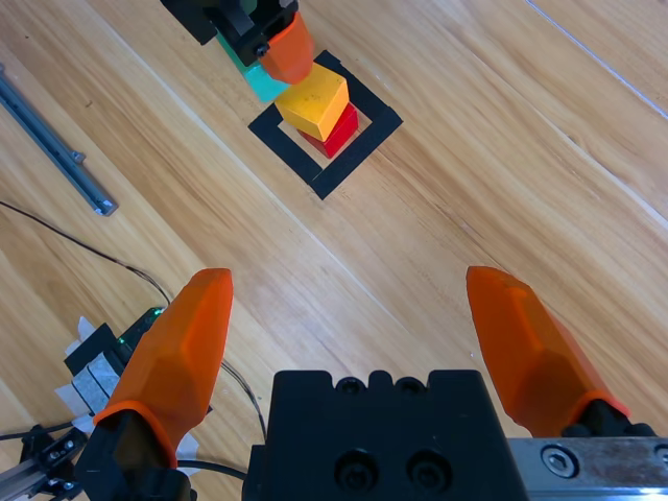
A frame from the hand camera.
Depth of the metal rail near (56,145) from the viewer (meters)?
0.388 m
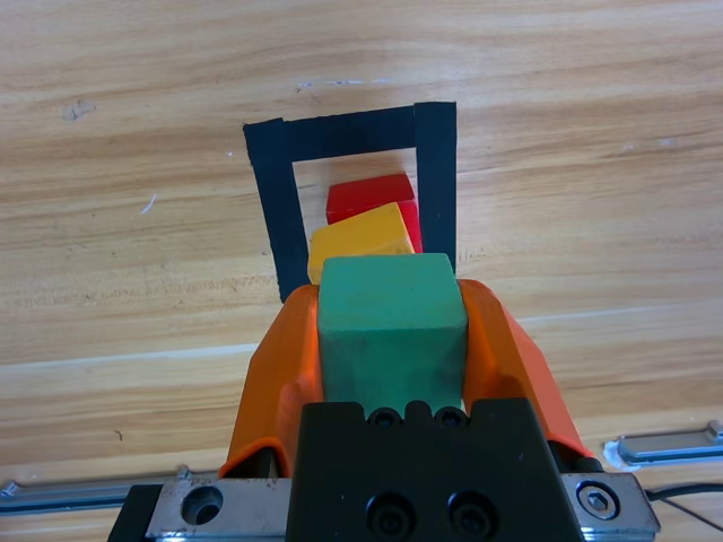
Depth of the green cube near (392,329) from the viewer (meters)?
0.120 m
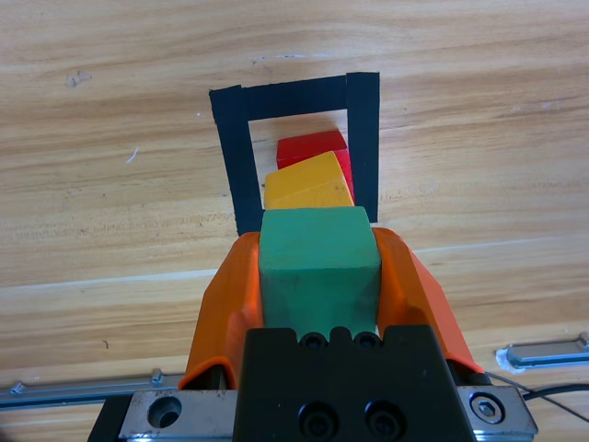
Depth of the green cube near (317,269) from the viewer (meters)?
0.119 m
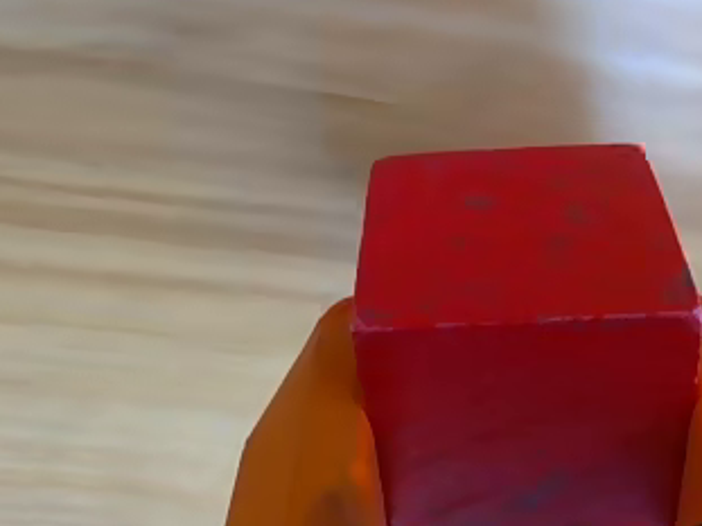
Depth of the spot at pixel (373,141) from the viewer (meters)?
0.165 m
